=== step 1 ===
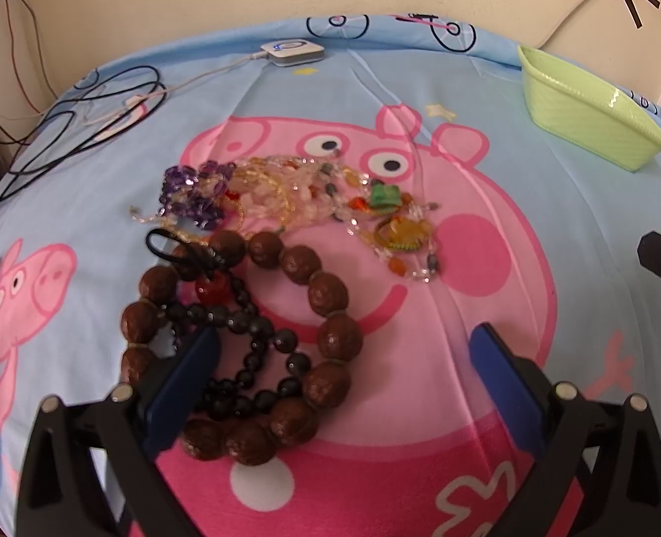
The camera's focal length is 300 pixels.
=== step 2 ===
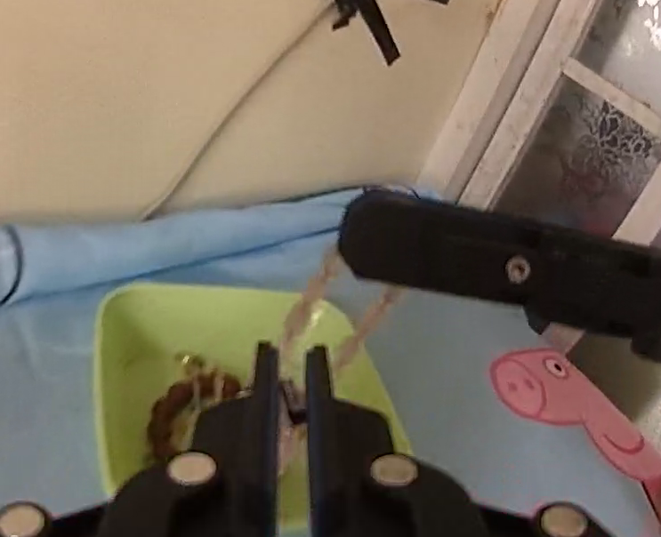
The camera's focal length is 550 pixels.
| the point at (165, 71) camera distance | 35.9 centimetres |
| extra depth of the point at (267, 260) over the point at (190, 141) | 7.2 centimetres |
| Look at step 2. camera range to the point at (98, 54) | 31.4 centimetres |
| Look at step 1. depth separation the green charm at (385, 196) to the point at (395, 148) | 3.8 centimetres |
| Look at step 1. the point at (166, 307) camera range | 10.8 centimetres |
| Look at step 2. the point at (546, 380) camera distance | 49.8 centimetres |
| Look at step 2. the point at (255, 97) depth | 43.2 centimetres |
